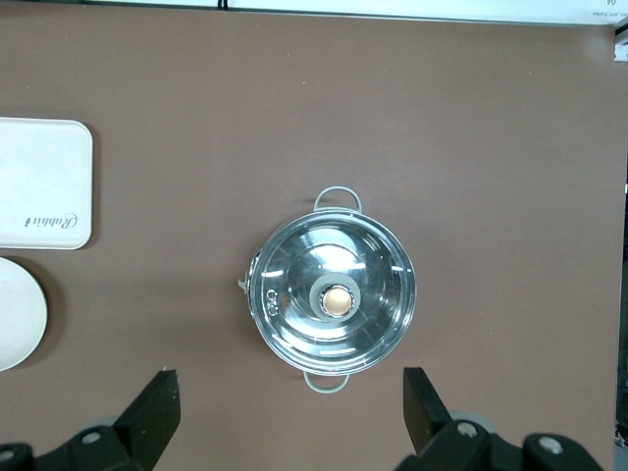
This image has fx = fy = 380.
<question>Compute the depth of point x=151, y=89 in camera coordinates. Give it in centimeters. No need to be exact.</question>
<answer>65 centimeters.</answer>
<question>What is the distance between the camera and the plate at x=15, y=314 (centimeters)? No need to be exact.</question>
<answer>64 centimeters.</answer>
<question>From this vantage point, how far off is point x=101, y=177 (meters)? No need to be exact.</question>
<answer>0.65 meters.</answer>
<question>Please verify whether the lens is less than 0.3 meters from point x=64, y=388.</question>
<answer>No.</answer>
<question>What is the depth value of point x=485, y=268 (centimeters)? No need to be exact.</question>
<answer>69 centimeters.</answer>
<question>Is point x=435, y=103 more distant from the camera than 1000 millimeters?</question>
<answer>No.</answer>
